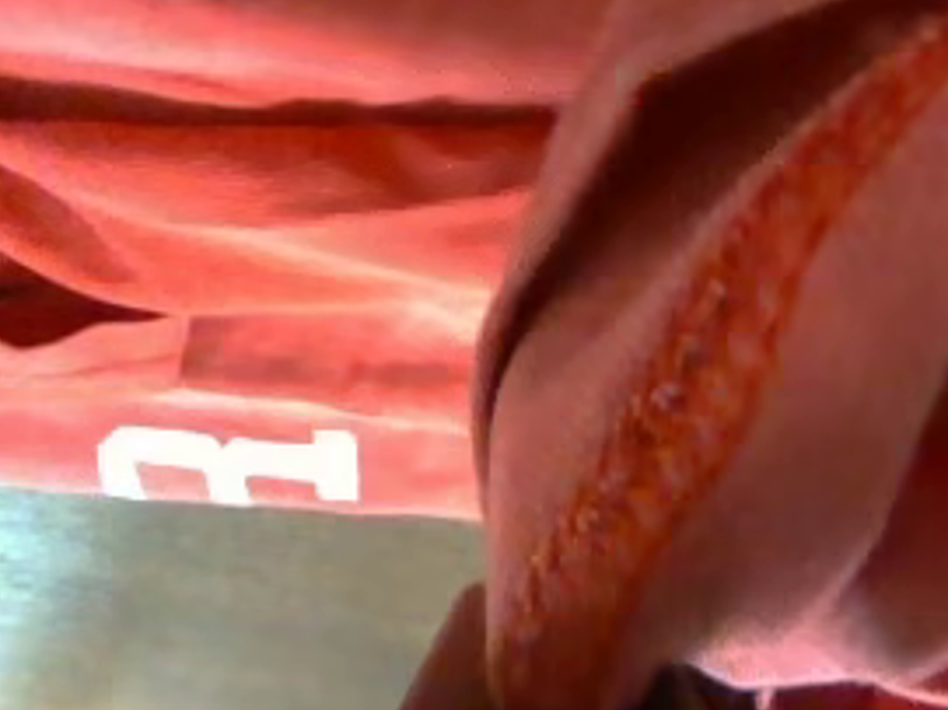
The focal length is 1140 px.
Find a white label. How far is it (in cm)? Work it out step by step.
Position in the image: (316, 463)
Edges: (99, 465), (354, 469)
Apparent size = √((354 − 99)² + (469 − 465)²) = 255 px
True size ≈ 5.0 cm
Depth = focal length × true size / apparent size = 1140 × 5.0 / 255 = 22.4 cm
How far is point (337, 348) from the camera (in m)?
0.19
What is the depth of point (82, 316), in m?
0.18
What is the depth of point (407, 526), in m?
0.23
